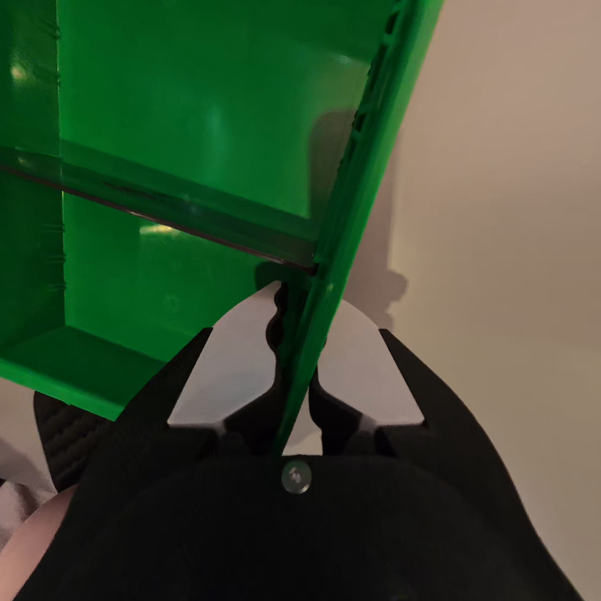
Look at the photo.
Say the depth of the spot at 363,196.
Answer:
Around 65 mm.
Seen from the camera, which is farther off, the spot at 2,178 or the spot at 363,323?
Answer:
The spot at 2,178, I'd say.
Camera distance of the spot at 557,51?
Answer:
It's roughly 118 mm from the lens.
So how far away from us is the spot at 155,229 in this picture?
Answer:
Around 173 mm.
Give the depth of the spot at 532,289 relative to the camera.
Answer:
That's 150 mm.
